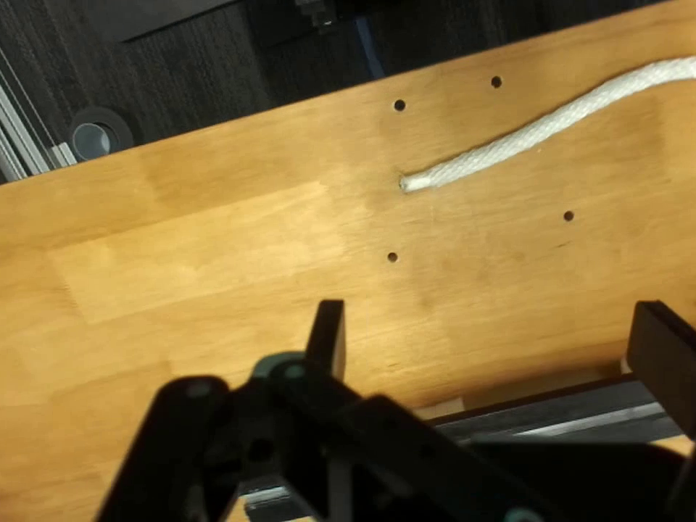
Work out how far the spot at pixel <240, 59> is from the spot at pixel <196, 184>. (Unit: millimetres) approximately 793 mm
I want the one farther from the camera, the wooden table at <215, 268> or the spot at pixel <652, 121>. the wooden table at <215, 268>
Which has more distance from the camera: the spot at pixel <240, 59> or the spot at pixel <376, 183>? the spot at pixel <240, 59>
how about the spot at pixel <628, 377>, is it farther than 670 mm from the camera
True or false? false
